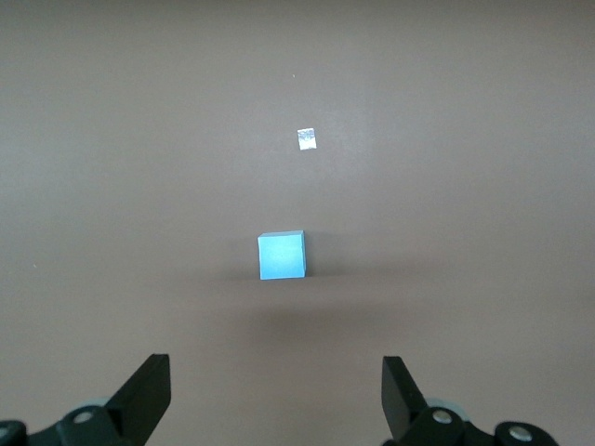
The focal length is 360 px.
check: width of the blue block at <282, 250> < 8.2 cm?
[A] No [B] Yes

B

